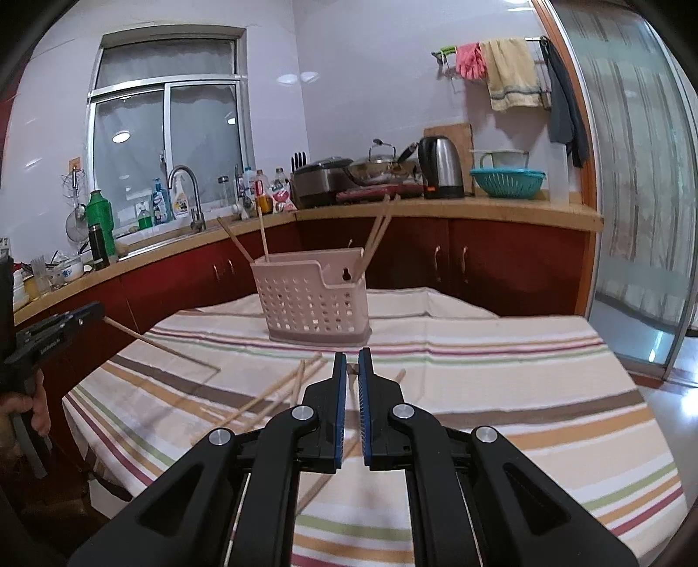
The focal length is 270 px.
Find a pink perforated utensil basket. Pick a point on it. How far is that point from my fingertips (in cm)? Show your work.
Where the fingertips would meet: pixel (352, 368), depth: about 12.9 cm
Pink perforated utensil basket: pixel (309, 305), depth: about 41.4 cm
Forward = object depth - fingertip depth = 41.4 - 12.9 = 28.5 cm
Right of the fingertips: about -6.5 cm
Down from the fingertips: about -1.9 cm
Distance = sqrt(forward^2 + right^2 + down^2) = sqrt(28.5^2 + (-6.5)^2 + (-1.9)^2) = 29.3 cm
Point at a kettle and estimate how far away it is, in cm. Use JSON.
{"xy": [439, 162], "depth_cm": 76.6}
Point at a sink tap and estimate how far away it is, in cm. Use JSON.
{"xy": [197, 225], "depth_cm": 119.2}
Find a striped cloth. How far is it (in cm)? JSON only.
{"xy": [544, 380], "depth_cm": 26.9}
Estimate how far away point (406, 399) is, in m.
0.297
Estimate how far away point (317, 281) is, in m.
0.389
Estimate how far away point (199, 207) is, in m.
1.193
